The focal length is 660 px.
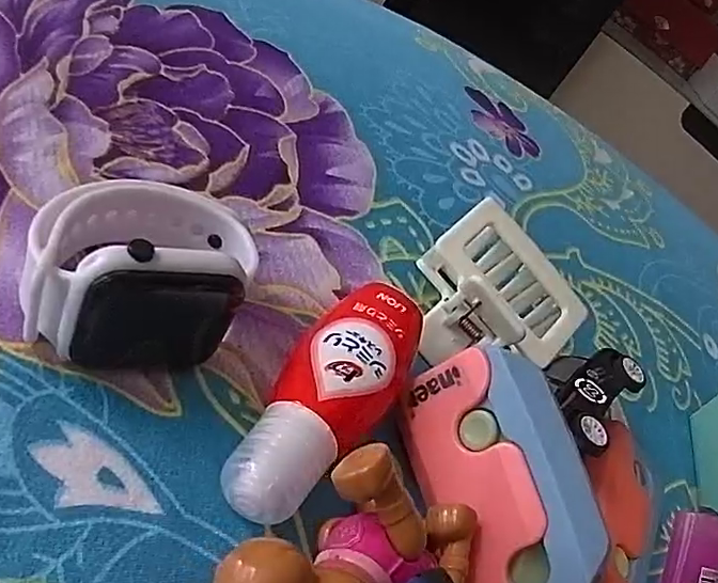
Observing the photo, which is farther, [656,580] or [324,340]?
[656,580]

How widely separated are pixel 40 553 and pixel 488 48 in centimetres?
127.2

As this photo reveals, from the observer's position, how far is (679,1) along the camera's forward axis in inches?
49.63

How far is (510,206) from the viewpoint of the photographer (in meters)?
0.279

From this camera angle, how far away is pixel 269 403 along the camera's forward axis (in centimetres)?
15.9

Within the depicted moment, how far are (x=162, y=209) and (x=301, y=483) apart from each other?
78 mm

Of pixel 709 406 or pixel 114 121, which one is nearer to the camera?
pixel 114 121

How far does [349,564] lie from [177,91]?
0.172 metres

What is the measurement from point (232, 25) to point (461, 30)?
1042 millimetres

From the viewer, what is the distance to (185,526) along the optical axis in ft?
0.416

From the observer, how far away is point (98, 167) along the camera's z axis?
18.0cm

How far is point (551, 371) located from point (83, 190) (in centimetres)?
14.3

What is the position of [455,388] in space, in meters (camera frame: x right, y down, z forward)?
(0.025, 0.024, 0.167)

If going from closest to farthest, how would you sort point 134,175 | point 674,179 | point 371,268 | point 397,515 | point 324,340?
point 397,515
point 324,340
point 134,175
point 371,268
point 674,179

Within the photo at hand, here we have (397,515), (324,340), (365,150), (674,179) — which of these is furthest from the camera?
(674,179)

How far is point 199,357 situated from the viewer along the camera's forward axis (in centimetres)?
15.2

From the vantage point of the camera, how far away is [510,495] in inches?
5.81

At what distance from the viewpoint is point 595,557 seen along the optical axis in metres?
0.136

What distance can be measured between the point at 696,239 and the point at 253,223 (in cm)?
32.0

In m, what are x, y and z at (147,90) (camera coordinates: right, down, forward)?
(-0.070, -0.073, 0.215)

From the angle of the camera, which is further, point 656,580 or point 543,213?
point 543,213

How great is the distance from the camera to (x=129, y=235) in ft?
0.525

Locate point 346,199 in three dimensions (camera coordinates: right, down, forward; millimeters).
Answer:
(-4, -32, 227)
